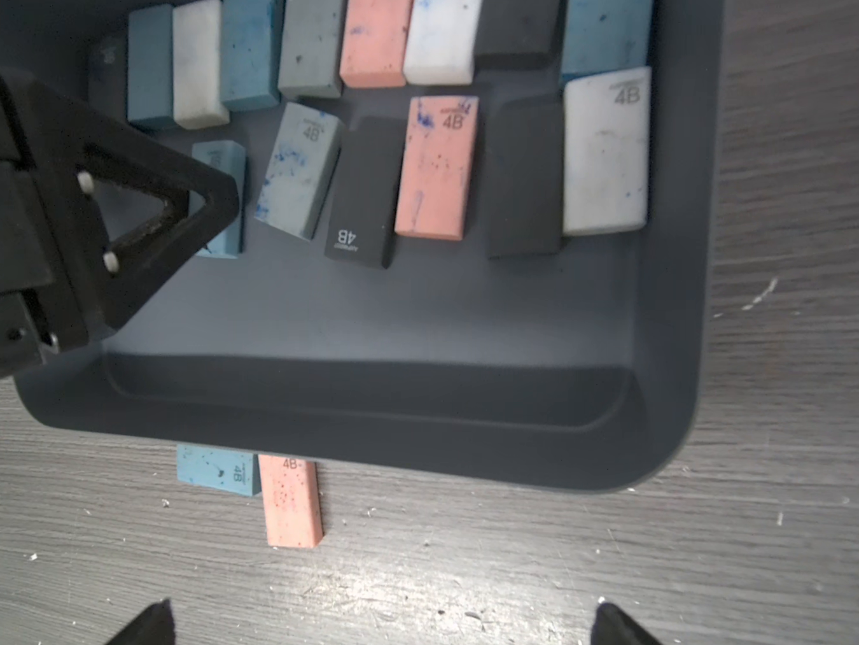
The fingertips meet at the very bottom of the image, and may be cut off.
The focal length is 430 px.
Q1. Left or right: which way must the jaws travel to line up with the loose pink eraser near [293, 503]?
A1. Left.

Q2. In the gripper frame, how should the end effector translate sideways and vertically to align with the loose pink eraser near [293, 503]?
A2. Left by 4.5 centimeters; down by 4.3 centimeters.

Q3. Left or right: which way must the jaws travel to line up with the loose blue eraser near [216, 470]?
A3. Left.

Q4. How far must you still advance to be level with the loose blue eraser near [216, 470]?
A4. About 9.9 centimeters.

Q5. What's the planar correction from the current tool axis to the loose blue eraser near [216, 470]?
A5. Left by 8.4 centimeters; down by 3.8 centimeters.

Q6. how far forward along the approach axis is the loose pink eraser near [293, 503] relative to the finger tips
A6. About 8.4 centimeters.

